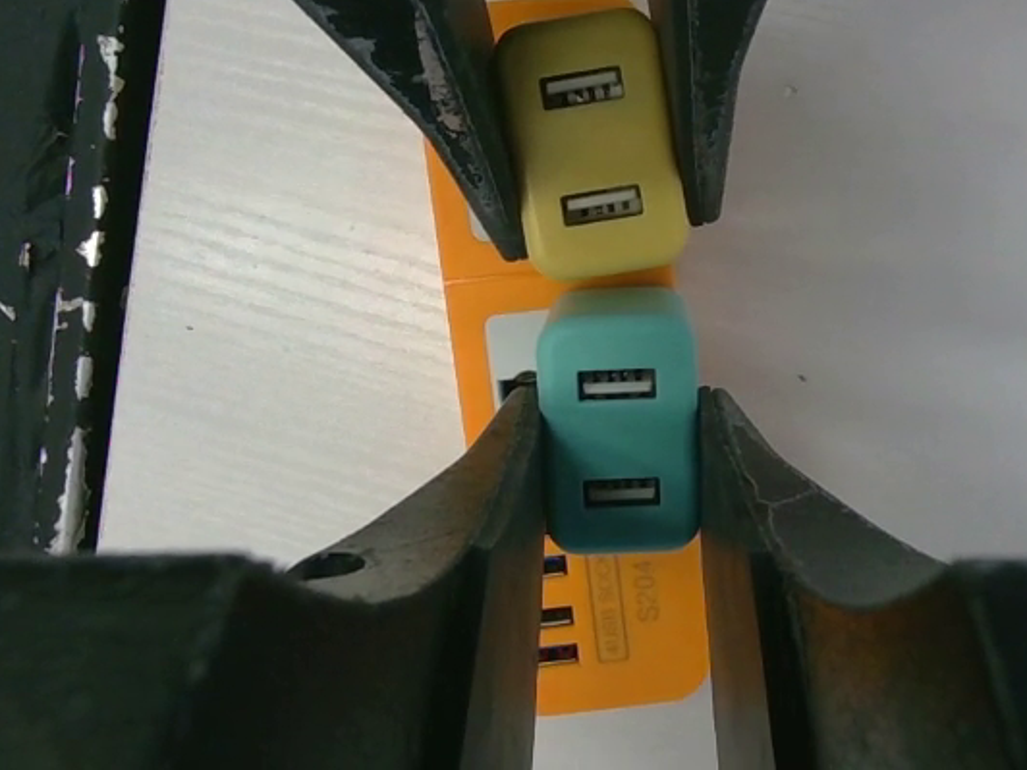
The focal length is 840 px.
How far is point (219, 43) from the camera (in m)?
0.20
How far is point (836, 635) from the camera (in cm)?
4.5
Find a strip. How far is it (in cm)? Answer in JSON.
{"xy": [638, 635], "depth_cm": 18.7}
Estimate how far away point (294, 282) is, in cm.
21.0
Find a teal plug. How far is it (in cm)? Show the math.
Location: (620, 425)
Edge pixels: (617, 290), (617, 552)
Size in the image = 552 - 290 = 262 px
Physical size ~ 4.3 cm
Distance = focal length * physical size / size in the image = 840 * 4.3 / 262 = 13.8 cm
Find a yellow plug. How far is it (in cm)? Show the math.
Location: (597, 141)
Edge pixels: (569, 17), (614, 275)
Size in the image = sqrt((614 - 569)**2 + (275 - 17)**2) = 262 px
Physical size ~ 3.9 cm
Distance = focal length * physical size / size in the image = 840 * 3.9 / 262 = 12.5 cm
